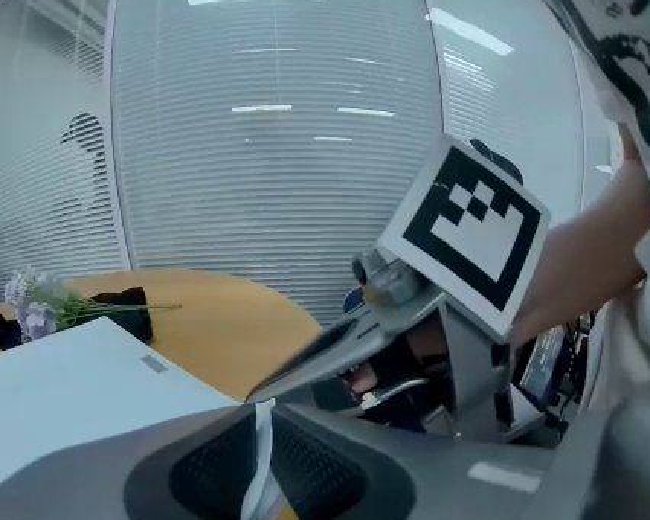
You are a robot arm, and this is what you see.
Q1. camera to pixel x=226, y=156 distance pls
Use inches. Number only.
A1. 24.9

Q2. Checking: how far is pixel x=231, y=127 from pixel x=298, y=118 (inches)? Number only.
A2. 7.9

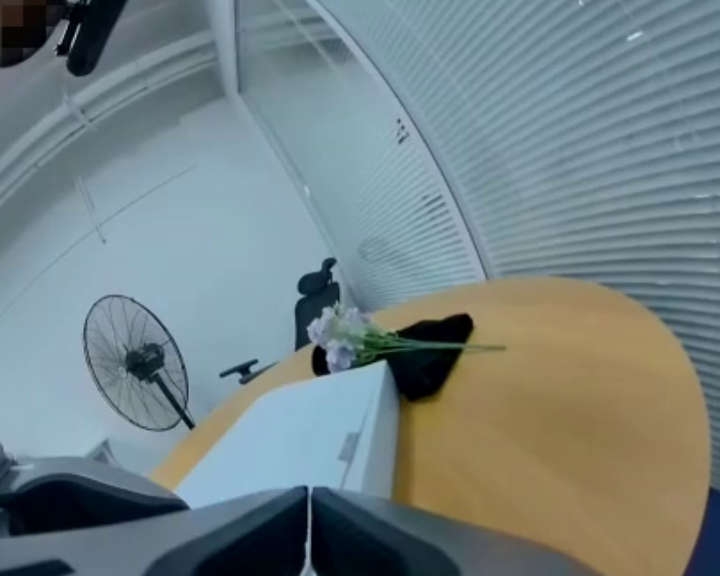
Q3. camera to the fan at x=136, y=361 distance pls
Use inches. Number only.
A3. 40.6

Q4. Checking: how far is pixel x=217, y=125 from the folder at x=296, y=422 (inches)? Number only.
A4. 89.9

